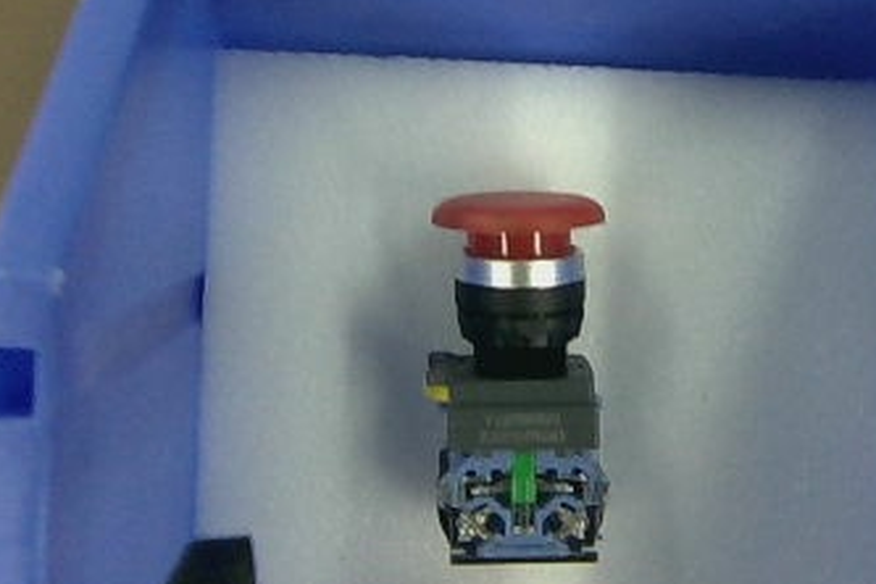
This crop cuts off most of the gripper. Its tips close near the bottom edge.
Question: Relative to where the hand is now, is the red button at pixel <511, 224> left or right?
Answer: left

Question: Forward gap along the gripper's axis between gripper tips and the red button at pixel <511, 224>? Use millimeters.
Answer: 104

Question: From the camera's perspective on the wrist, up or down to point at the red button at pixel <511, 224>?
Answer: up

